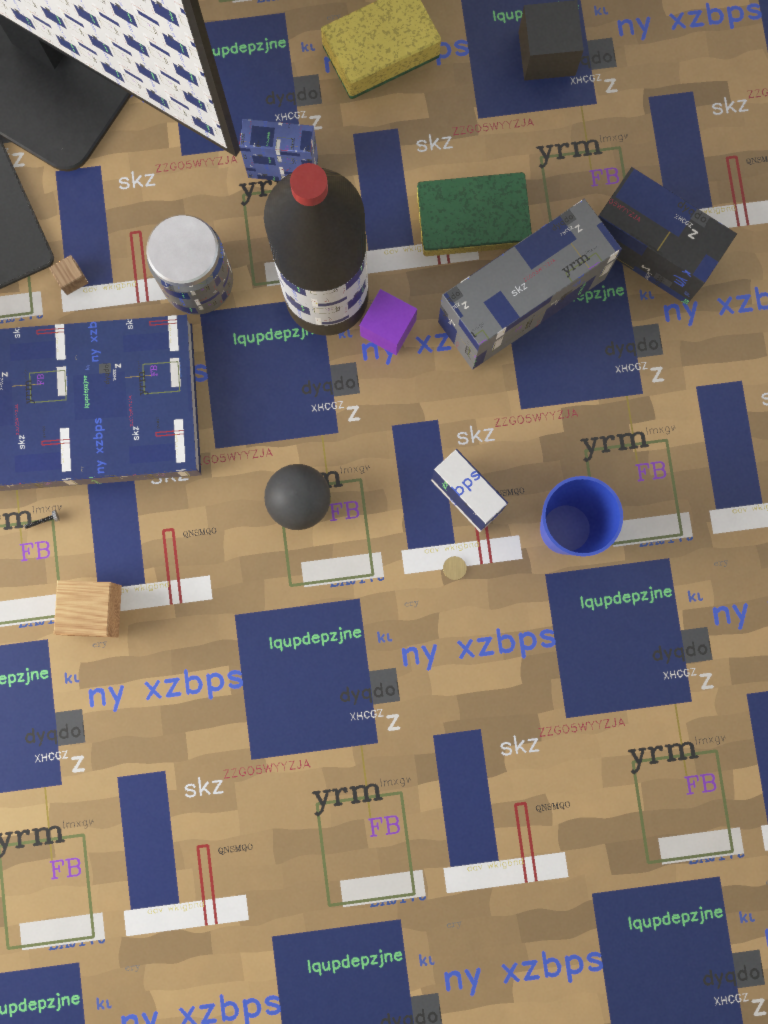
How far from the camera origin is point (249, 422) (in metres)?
1.295

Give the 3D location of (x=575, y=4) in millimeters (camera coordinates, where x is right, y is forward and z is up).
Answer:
(199, 1292, 527)

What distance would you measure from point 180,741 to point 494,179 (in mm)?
664

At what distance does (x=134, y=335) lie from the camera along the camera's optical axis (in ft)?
4.171

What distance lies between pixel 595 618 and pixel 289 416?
1.240 ft

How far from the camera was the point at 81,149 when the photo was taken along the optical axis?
1.322 metres

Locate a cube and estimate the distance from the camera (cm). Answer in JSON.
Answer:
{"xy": [388, 322], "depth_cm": 126.4}

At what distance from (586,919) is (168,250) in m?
0.776

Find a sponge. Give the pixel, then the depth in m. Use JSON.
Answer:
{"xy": [473, 213], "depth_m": 1.296}

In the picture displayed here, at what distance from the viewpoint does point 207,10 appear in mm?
1351

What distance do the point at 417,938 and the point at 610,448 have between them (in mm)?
532

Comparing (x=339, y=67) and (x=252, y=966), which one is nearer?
(x=252, y=966)

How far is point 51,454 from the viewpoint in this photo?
1.256 metres

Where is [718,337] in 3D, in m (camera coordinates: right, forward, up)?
(0.351, 1.306, 0.183)

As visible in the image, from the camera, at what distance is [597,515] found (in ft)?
4.079

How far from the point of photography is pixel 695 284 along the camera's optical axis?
4.103 ft

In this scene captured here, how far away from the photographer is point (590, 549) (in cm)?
120.7
